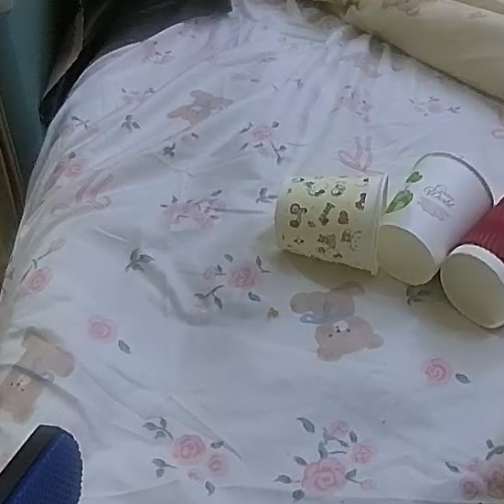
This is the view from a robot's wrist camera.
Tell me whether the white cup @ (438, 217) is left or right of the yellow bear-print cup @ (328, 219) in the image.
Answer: right
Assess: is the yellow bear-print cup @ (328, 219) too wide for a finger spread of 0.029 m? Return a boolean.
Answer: true
